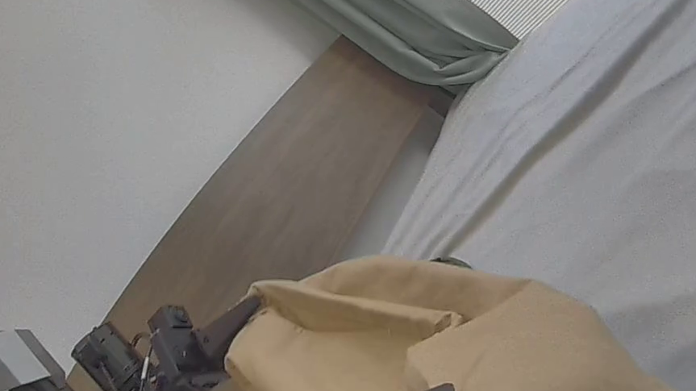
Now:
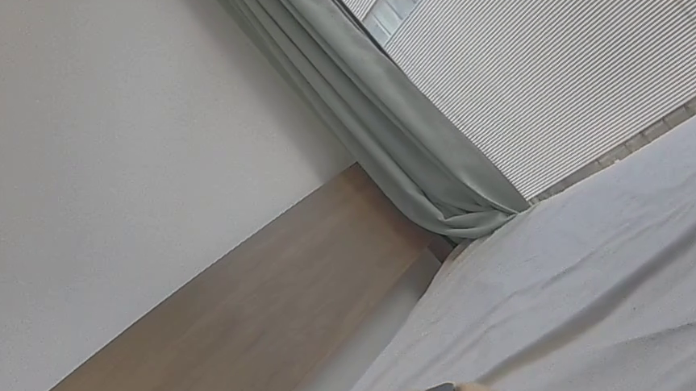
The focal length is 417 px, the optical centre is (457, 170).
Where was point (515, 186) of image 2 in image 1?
[503, 25]
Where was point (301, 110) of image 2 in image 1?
[274, 0]
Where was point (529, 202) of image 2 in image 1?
[519, 38]
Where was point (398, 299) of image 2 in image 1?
[411, 156]
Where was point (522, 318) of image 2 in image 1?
[534, 121]
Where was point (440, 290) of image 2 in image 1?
[450, 135]
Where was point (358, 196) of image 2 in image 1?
[351, 67]
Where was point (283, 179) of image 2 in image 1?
[274, 65]
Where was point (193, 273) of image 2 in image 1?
[210, 175]
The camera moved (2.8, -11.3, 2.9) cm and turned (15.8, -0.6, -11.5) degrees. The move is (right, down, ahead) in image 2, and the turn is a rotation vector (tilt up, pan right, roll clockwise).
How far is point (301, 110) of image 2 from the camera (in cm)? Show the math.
In image 1: (274, 0)
Lens distortion: too large to triangulate
Depth ≈ 147.3 cm
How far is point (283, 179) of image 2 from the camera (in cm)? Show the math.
In image 1: (274, 65)
Lens distortion: too large to triangulate
Depth ≈ 129.2 cm
